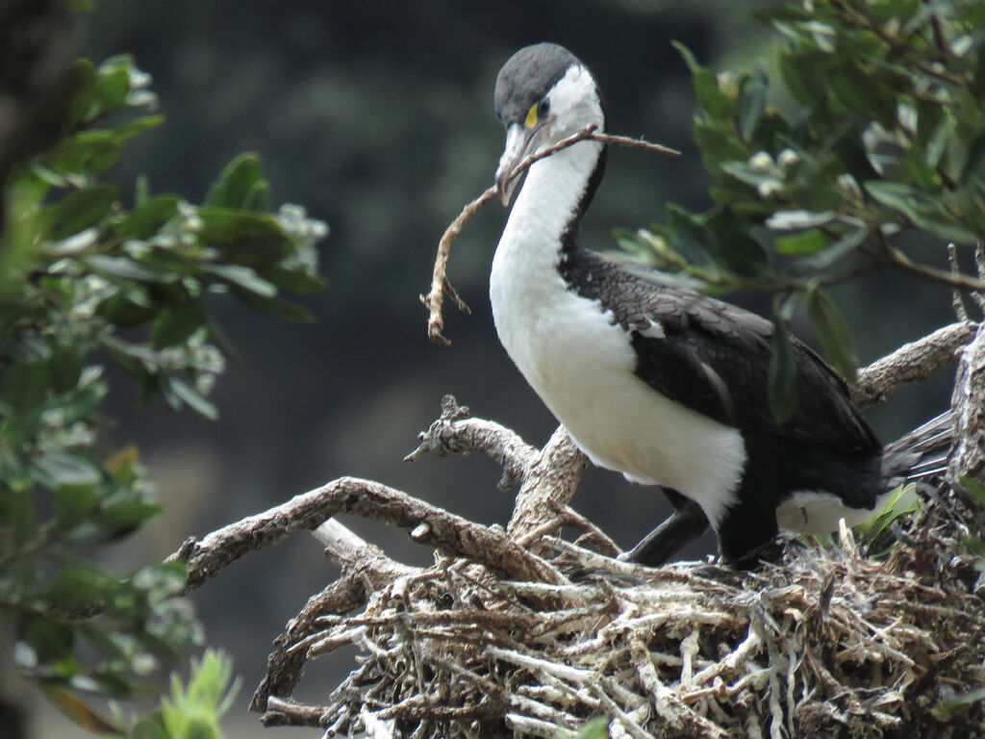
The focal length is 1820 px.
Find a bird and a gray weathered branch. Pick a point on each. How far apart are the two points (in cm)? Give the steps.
Bird: pixel (667, 354), depth: about 160.0 cm
Gray weathered branch: pixel (365, 506), depth: about 145.4 cm
Gap in the image plane: about 28.3 cm
Depth gap = 160.0 - 145.4 = 14.6 cm
Distance = sqrt(gap in the image plane^2 + depth gap^2) = sqrt(28.3^2 + 14.6^2) = 31.8 cm
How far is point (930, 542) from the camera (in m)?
1.432
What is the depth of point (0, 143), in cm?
84.5
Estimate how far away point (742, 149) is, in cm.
102.9
